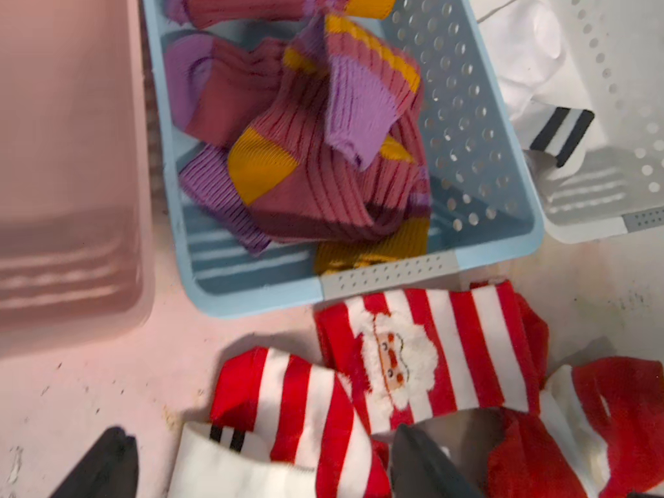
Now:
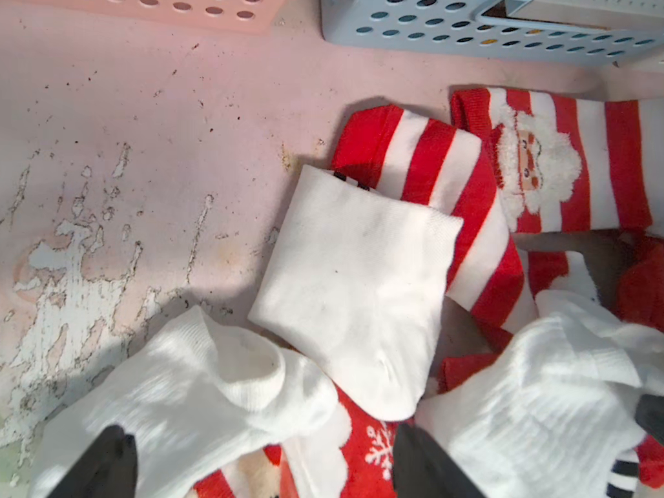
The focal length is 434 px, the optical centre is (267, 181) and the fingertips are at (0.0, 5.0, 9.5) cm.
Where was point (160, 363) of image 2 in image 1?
out of view
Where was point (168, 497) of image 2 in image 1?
out of view
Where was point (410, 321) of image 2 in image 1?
out of view
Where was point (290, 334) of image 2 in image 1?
out of view
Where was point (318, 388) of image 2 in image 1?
out of view
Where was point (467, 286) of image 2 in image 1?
out of view
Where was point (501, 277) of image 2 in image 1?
out of view
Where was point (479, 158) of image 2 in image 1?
[334, 389]
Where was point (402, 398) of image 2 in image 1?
out of view
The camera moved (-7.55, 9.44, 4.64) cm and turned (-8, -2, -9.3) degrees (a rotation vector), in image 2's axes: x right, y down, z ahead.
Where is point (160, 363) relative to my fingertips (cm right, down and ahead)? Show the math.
Same point in image 1: out of view, so can't triangulate
Depth by eye: about 18.3 cm
Right of the camera: about -4.5 cm
Down from the camera: about 7.1 cm
From the fingertips = (right, down, depth) - fingertips = (-4.5, 7.1, 18.3) - (0.0, 5.0, 9.5) = (-4.5, 2.1, 8.8) cm
Would the fingertips close on that exact spot? no
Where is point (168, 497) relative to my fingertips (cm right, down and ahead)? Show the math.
Same point in image 1: out of view, so can't triangulate
Depth by eye: about 16.3 cm
Right of the camera: about -3.7 cm
Down from the camera: about 11.1 cm
From the fingertips = (right, down, depth) - fingertips = (-3.7, 11.1, 16.3) - (0.0, 5.0, 9.5) = (-3.7, 6.1, 6.8) cm
Would the fingertips close on that exact spot? no
